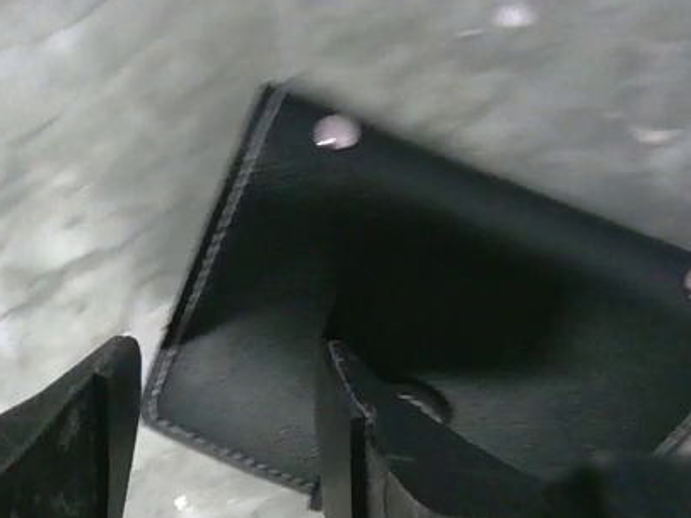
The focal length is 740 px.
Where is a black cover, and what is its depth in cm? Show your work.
Location: (514, 309)
Opposite edges: (198, 250), (675, 445)
Apparent size = √((675 - 198)² + (445 - 250)²) = 515 px
Physical size ≈ 10.8 cm
Distance from the camera = focal length × physical size / apparent size = 740 × 10.8 / 515 = 15.5 cm
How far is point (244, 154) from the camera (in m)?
0.145
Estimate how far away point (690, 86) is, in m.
0.134
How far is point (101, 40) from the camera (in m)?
0.142
